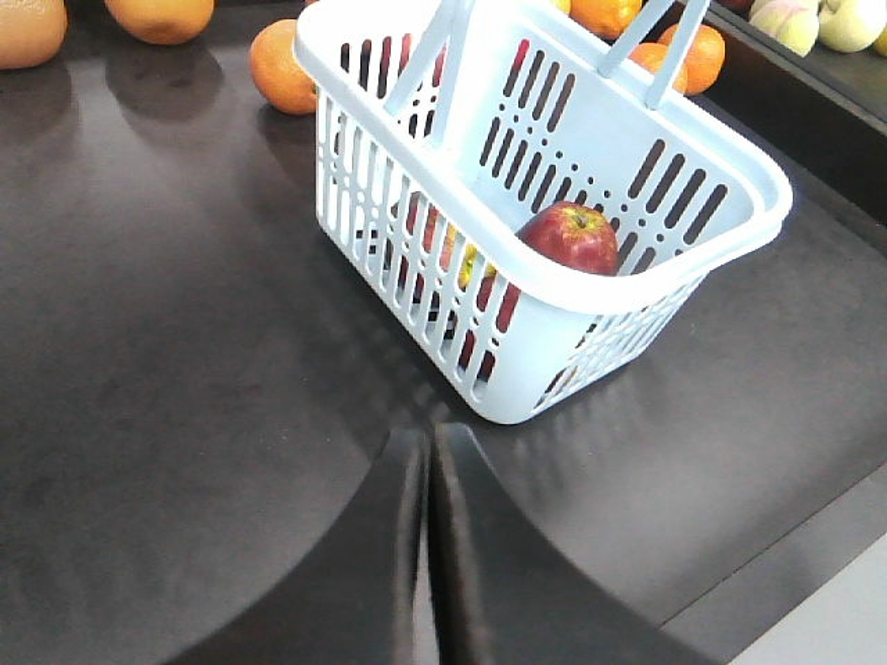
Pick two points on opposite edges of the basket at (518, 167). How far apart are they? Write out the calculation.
Physical size ≈ 24.9 cm
Edges: (339, 247), (681, 96)
Size in pixels = √((681 - 339)² + (247 - 96)²) = 374 px
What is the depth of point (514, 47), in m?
0.52
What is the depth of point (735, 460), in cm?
45.7
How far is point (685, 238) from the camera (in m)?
0.45
